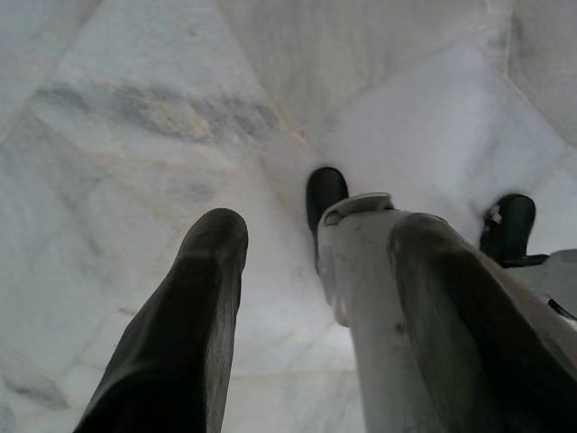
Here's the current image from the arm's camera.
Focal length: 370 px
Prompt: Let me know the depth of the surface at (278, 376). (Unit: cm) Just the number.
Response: 66.1

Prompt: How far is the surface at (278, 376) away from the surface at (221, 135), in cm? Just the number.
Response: 43.8

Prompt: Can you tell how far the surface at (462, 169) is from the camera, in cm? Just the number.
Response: 60.7

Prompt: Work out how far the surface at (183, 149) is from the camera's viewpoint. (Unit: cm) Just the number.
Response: 59.8

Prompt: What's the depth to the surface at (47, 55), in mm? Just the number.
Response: 571

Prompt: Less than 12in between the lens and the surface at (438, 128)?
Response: no

